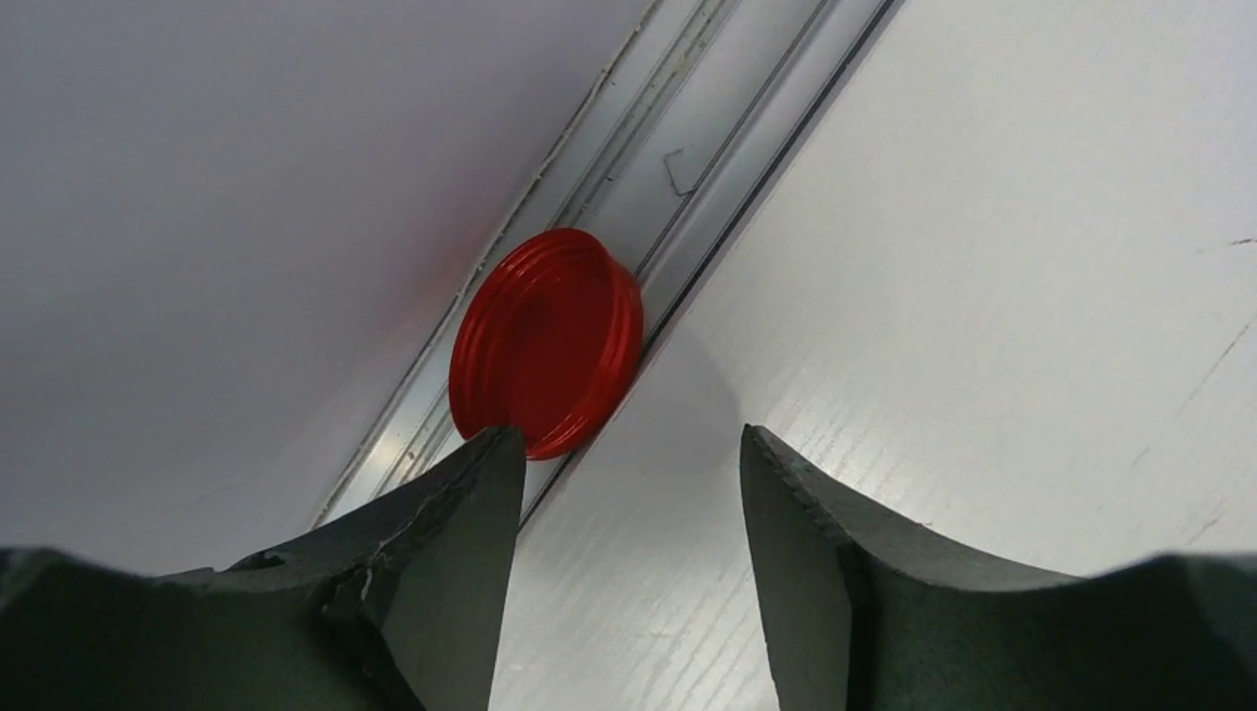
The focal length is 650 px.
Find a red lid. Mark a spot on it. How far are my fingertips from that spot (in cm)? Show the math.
Where the fingertips would meet: at (630, 441), depth ≈ 14.9 cm
Red lid: at (547, 347), depth ≈ 16.1 cm
Ahead = object depth - fingertip depth = 16.1 - 14.9 = 1.2 cm
Right of the fingertips ≈ -2.1 cm
Down from the fingertips ≈ -2.2 cm
Total distance = √(ahead² + right² + down²) = √(1.2² + (-2.1)² + (-2.2)²) = 3.3 cm
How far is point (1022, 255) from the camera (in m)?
0.158
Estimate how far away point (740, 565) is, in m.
0.168
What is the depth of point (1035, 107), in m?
0.153
